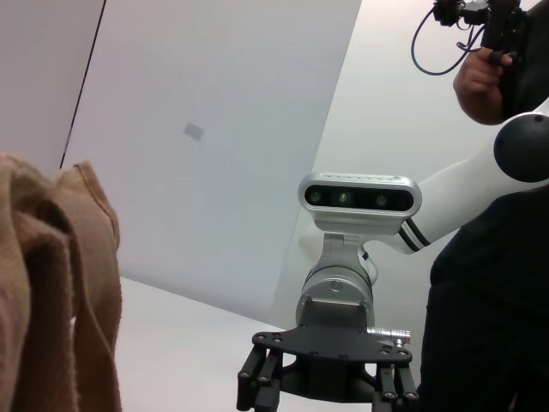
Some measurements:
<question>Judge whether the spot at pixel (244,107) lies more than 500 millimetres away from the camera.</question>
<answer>yep</answer>
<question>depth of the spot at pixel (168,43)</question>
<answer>About 1055 millimetres.</answer>
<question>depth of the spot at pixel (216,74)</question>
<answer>That's 1059 millimetres.</answer>
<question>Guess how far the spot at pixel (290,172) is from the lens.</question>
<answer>It's 1075 millimetres away.</answer>
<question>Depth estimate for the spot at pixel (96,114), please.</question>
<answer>About 1077 millimetres from the camera.</answer>
